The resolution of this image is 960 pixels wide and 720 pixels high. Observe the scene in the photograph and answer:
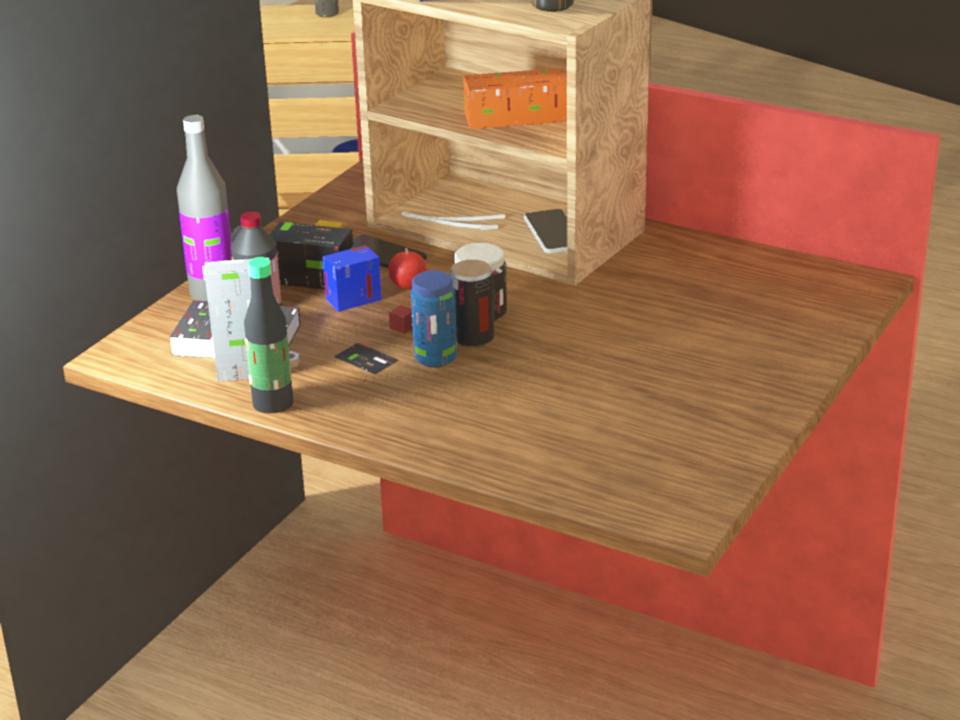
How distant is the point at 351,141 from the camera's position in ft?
15.850

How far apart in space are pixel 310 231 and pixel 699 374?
0.694 meters

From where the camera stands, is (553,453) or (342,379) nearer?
(553,453)

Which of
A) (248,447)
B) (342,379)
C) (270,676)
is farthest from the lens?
(248,447)

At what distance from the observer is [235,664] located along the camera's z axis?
11.291 feet

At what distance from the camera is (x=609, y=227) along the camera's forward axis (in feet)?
9.679

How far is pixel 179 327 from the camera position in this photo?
2751 mm

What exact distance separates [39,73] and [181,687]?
3.969ft

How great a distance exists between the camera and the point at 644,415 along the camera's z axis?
8.403 ft

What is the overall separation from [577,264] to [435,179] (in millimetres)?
442

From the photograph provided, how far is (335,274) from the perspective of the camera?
2.811 meters

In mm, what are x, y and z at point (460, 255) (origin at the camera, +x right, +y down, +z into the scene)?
(-30, -162, 2774)

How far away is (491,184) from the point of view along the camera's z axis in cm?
320.5

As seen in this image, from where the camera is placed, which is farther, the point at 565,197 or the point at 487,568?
the point at 487,568

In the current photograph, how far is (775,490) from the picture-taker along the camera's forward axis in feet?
10.628

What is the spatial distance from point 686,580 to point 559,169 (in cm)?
86.5

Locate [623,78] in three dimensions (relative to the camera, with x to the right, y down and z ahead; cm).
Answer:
(22.8, -44.8, 285.1)

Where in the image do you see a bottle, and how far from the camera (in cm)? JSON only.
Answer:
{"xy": [202, 210], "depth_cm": 280.4}
